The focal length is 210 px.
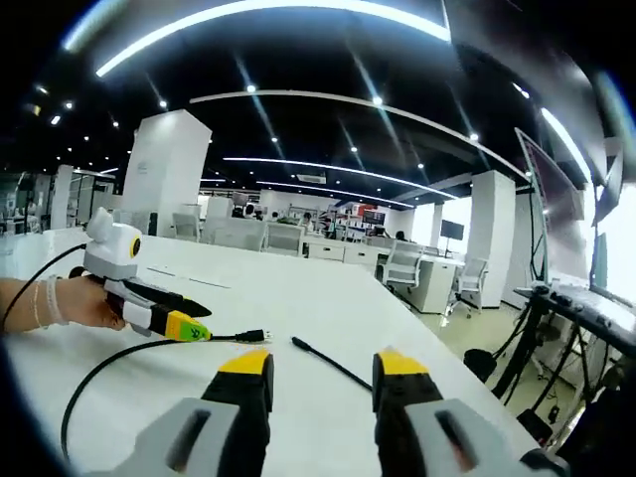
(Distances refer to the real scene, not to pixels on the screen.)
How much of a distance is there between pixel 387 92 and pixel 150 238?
3.062m

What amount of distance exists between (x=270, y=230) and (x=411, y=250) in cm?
169.4

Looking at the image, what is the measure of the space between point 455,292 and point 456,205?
11.059 feet

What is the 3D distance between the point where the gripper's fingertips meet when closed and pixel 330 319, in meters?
0.277

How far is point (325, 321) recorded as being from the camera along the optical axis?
1.261 ft

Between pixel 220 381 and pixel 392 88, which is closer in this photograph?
pixel 220 381

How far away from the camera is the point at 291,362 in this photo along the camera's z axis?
9.52 inches

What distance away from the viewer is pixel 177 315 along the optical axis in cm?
16.9

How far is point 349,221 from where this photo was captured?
15.938 feet

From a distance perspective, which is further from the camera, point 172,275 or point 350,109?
point 350,109

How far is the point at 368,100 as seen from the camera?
2.164m

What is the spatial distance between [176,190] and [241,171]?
2457mm

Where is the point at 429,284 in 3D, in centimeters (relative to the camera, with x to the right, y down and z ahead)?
(144.4, 41.1, 248.0)

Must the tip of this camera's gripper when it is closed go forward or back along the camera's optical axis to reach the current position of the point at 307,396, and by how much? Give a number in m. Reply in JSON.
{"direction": "forward", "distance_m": 0.056}

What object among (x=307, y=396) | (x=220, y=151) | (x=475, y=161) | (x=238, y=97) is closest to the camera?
(x=307, y=396)

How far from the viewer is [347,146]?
3.964 metres

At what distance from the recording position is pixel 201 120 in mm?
2938

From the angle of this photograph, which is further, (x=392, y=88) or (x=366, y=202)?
(x=366, y=202)

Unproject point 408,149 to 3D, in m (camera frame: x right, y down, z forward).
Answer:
(1.773, -2.087, 3.556)

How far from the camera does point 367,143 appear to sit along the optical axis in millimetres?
3704

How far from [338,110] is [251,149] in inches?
101.05

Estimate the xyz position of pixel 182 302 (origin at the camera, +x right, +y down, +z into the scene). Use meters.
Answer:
(-0.185, 0.066, 0.231)

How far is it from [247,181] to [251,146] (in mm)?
912

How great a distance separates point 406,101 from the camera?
2.180 meters

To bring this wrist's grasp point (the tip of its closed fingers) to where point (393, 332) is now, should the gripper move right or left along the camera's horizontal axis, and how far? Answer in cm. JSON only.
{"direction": "right", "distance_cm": 12.7}

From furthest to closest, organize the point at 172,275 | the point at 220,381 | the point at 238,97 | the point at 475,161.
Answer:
1. the point at 475,161
2. the point at 238,97
3. the point at 172,275
4. the point at 220,381

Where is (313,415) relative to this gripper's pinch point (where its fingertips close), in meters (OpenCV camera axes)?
(-0.018, 0.099, 0.028)
